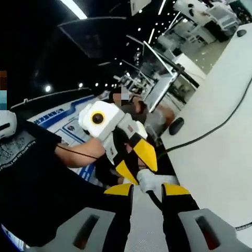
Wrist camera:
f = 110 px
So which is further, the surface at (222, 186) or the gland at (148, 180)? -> the surface at (222, 186)
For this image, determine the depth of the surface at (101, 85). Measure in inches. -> 166.3 in
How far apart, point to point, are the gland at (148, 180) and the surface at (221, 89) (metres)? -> 0.465 m
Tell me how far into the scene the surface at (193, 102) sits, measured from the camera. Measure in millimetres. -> 479 mm
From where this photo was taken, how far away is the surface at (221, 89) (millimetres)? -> 310 mm
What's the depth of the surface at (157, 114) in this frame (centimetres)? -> 130.0 cm
